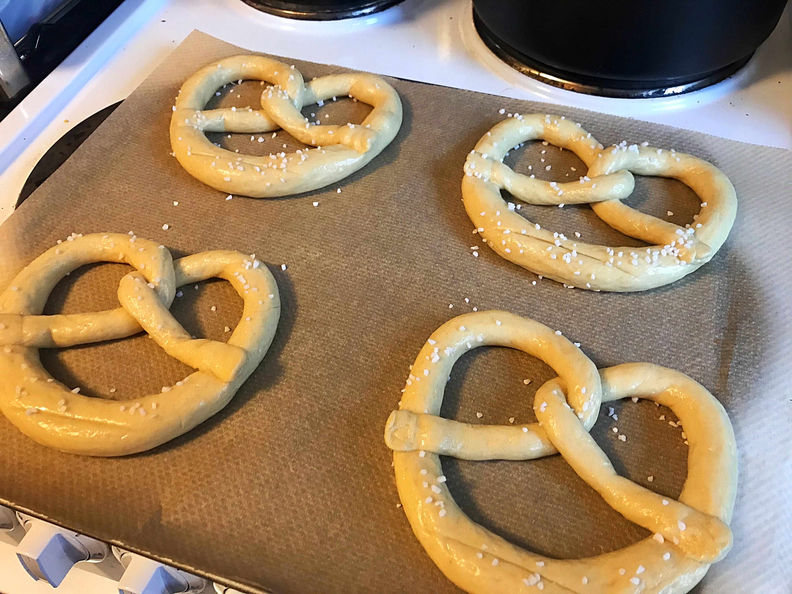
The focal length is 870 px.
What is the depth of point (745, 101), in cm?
48.6
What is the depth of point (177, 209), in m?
0.451
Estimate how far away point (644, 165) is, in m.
0.453
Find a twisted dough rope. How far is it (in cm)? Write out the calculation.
Position in the image: (604, 204)
Endpoints: (462, 181), (725, 235)
Size in pixels = sqrt((725 - 462)^2 + (235 - 181)^2) = 268 px
Physical size: about 13.5 cm
Distance from the camera = focal length * physical size / size in pixels = 870 * 13.5 / 268 = 43.8 cm
